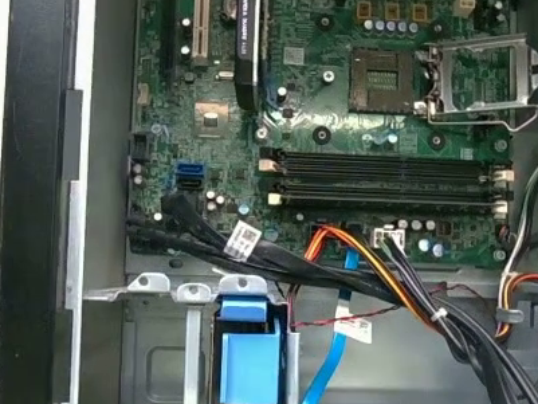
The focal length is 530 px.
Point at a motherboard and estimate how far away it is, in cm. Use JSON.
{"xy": [317, 89], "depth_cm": 34.3}
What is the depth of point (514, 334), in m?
0.319
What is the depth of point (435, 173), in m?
0.338
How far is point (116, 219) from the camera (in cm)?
30.3
